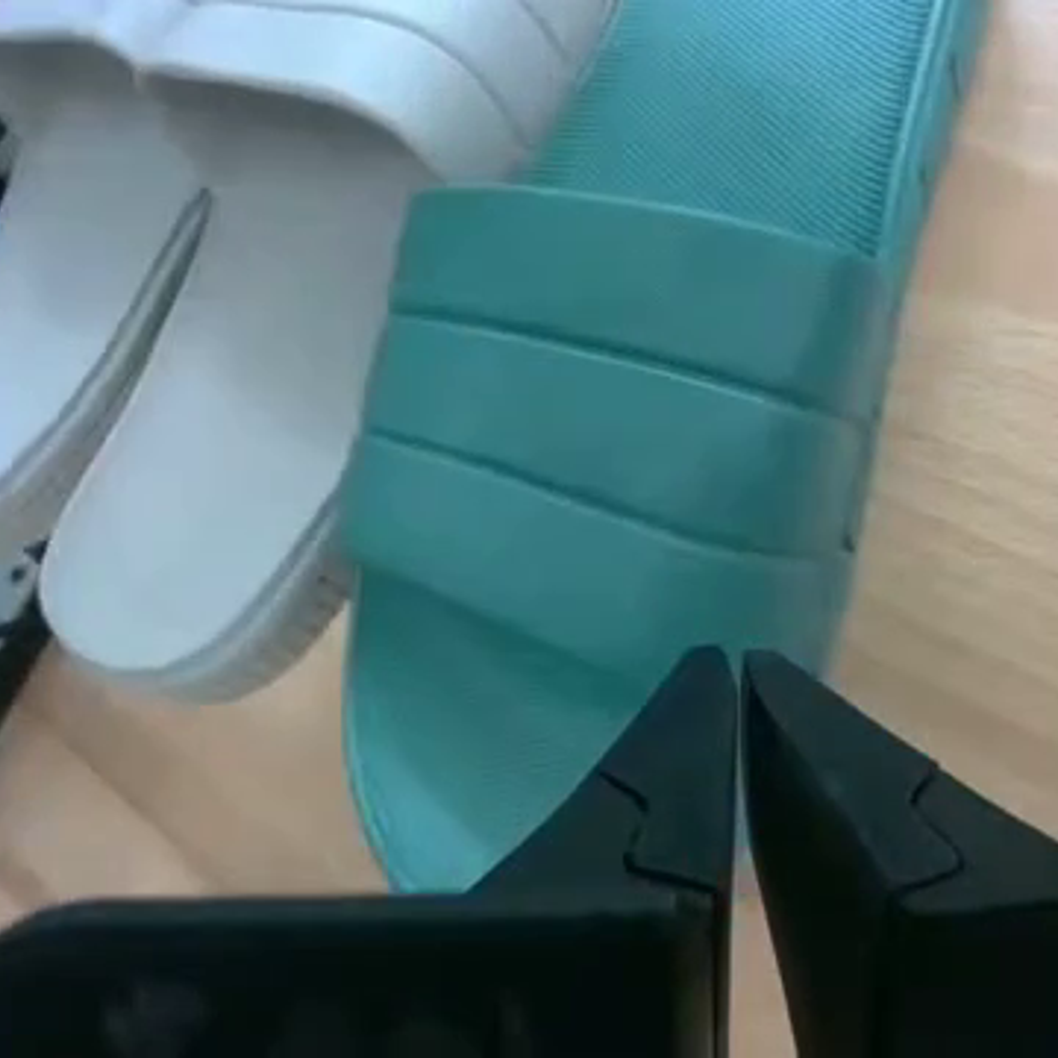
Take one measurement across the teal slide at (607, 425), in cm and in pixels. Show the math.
Physical size ≈ 9.2 cm
Edge pixels: (375, 370), (864, 486)
Apparent size = √((864 - 375)² + (486 - 370)²) = 503 px
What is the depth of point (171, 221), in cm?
26.7
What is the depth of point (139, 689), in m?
0.21
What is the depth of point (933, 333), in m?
0.20
